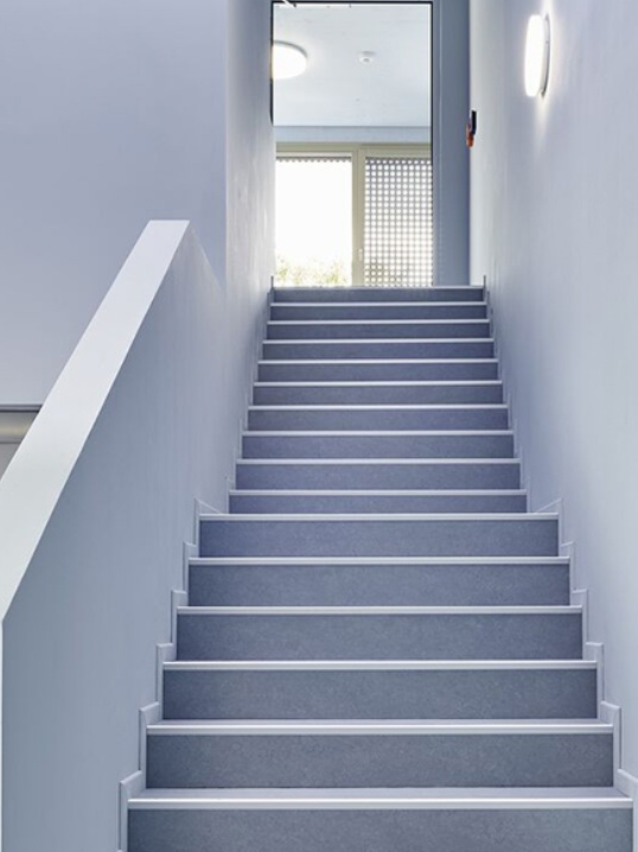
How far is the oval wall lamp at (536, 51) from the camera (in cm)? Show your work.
Edges: (536, 13), (536, 99)
Real size ≈ 32.5 cm
Size in the image = 99 - 13 = 86 px
Focal length ≈ 1370 px
Distance from the camera = focal length * real size / size in the image = 1370 * 32.5 / 86 = 517.7 cm
